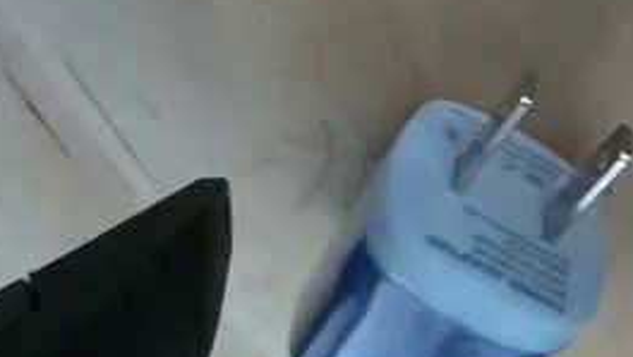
From where the camera sits, does the spot at pixel (329, 322) lie nearer than the spot at pixel (53, 348)?
Answer:
nope
From where the camera sits, does the spot at pixel (473, 283) lie nearer than the spot at pixel (279, 152)?
Answer:
yep
What's the camera's distance to the pale blue charger plug at (466, 269)? [metres] Digits only.
Answer:
0.079
